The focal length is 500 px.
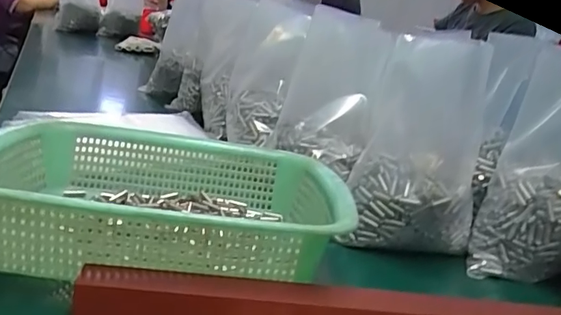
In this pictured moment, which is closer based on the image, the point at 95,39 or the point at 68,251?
the point at 68,251

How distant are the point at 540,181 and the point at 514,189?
0.080 ft

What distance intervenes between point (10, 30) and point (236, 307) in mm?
2123

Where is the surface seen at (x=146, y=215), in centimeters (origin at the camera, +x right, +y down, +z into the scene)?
(-8.5, 3.7, 31.9)

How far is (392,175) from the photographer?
49.0cm

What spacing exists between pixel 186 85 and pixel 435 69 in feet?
1.73

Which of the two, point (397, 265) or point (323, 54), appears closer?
point (397, 265)

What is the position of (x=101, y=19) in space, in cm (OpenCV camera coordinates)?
(-57.2, -44.1, 160.3)

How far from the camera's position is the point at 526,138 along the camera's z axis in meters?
0.50

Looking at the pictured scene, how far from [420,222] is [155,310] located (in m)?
0.27

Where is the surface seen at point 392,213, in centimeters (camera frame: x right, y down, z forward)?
(10.8, 5.4, 48.4)

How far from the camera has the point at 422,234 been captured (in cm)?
49.1

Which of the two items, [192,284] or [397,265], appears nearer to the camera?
[192,284]

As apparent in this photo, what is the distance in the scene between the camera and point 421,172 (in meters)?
0.50

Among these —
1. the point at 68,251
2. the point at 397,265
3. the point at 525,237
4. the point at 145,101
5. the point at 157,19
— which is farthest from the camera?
the point at 157,19

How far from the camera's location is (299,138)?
0.57 meters

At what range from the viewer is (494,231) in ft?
1.62

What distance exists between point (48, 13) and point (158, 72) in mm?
1180

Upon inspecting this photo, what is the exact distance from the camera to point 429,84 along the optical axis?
1.617 ft

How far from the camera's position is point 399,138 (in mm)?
545

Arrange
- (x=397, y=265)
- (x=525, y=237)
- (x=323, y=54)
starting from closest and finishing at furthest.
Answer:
(x=525, y=237)
(x=397, y=265)
(x=323, y=54)

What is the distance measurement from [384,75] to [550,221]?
210mm

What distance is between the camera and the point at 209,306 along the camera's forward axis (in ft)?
1.08
